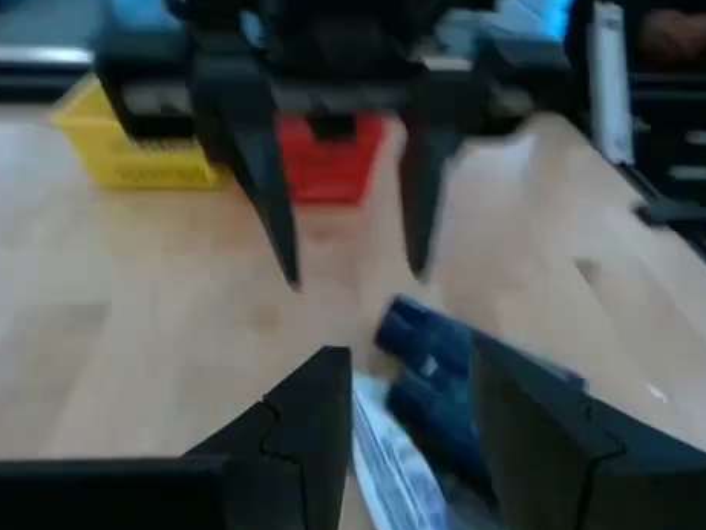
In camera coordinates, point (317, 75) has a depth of 19.8 cm.
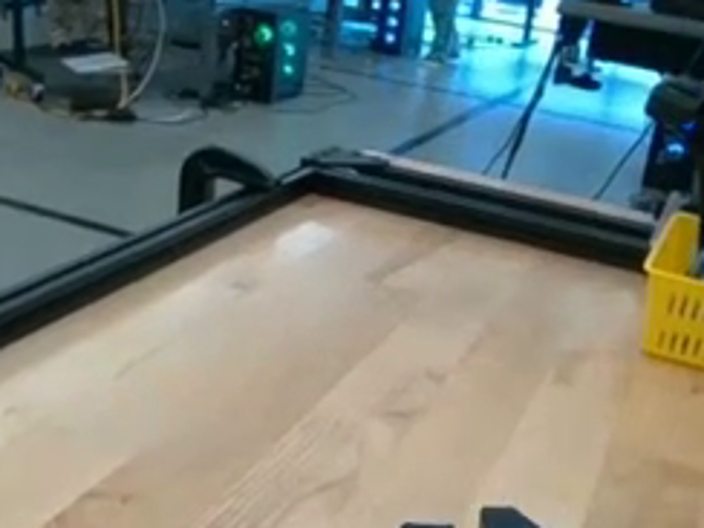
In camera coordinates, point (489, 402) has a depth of 49.2 cm.
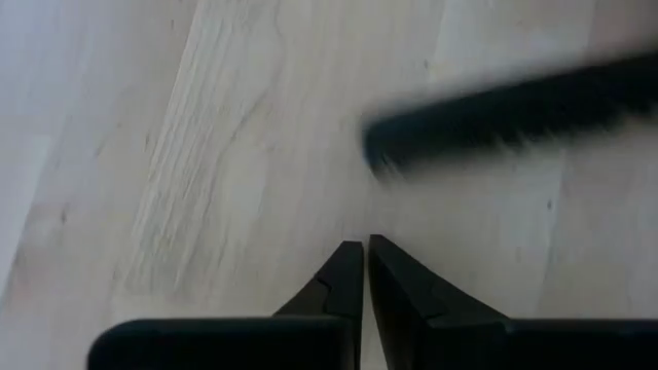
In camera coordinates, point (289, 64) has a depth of 10.9 cm.
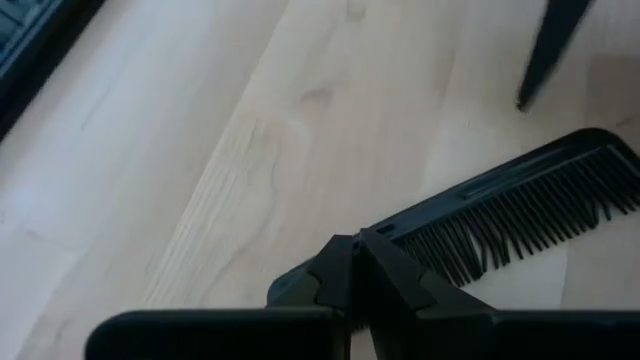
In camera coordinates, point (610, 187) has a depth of 9.3 cm.
